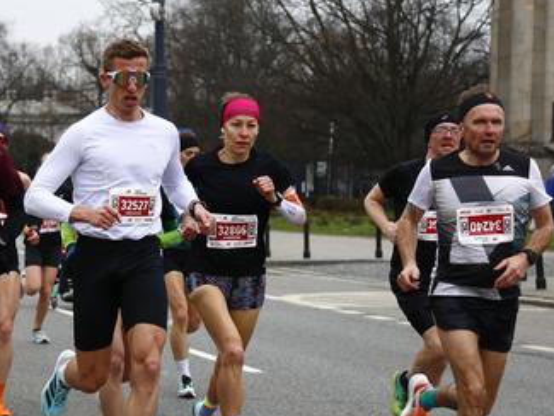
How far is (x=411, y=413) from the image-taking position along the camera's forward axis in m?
7.93

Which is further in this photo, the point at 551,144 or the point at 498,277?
the point at 551,144

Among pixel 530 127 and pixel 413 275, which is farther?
pixel 530 127

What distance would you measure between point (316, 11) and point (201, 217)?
50.2 m

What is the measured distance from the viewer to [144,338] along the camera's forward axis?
6.63 meters

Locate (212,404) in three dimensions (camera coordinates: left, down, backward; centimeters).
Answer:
(33, 100, -793)

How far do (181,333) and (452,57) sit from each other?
51.2 meters

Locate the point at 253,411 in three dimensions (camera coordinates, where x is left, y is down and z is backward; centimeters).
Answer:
(15, 127, -978)

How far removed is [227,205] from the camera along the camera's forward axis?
776cm

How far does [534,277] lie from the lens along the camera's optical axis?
25242mm

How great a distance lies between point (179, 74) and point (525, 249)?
64707mm

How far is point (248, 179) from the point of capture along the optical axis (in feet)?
25.6

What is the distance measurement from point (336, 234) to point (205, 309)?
3638 cm

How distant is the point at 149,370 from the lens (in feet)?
21.7

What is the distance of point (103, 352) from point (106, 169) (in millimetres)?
823

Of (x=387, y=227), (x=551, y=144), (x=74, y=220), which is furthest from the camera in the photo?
(x=551, y=144)

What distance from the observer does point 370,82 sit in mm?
56576

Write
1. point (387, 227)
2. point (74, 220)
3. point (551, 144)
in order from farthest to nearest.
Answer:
point (551, 144), point (387, 227), point (74, 220)

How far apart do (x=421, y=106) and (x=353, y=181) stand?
2032 cm

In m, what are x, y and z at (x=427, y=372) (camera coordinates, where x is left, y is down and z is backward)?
(-0.79, 0.87, -8.35)

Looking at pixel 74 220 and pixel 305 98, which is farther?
pixel 305 98

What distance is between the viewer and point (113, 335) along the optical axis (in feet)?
23.0

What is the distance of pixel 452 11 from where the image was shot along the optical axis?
2428 inches
